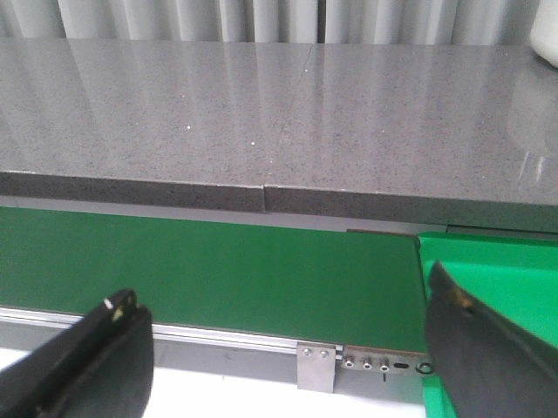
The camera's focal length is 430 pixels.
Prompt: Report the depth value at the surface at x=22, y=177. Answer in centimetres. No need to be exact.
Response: 57

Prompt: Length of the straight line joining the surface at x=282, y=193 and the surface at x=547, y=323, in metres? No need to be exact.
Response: 0.32

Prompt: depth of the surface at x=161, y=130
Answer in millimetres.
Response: 657

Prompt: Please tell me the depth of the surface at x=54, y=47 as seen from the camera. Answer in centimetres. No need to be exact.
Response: 105

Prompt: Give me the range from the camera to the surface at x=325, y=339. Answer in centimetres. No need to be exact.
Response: 37

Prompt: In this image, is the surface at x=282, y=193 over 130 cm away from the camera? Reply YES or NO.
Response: NO.

